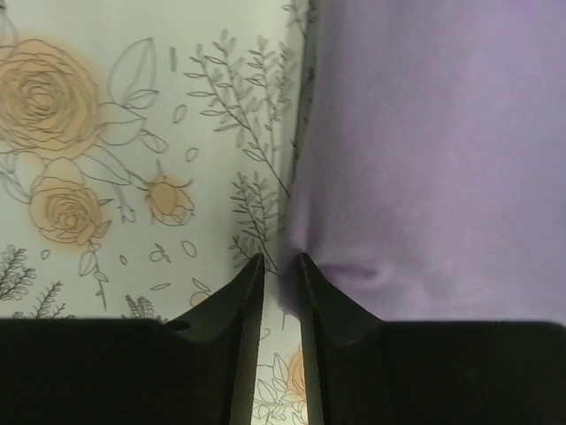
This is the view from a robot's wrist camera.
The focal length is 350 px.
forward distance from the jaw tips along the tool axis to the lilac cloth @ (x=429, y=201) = 2 cm.
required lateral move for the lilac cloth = Right.
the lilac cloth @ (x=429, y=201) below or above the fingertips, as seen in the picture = Above.
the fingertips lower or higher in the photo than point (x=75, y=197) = Lower.
